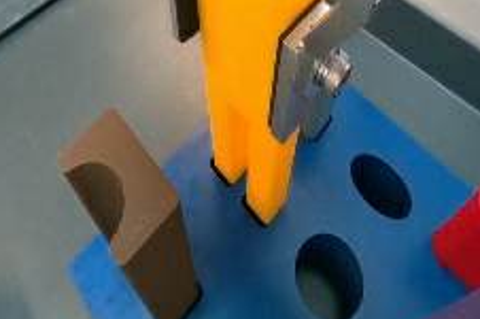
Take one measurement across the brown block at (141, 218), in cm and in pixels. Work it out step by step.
Physical span ≈ 10.7 cm
Endpoints: (87, 128), (193, 305)
Span in the image = √((193 − 87)² + (305 − 128)²) = 206 px
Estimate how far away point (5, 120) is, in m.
0.328
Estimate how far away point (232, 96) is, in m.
0.169
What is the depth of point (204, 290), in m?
0.208
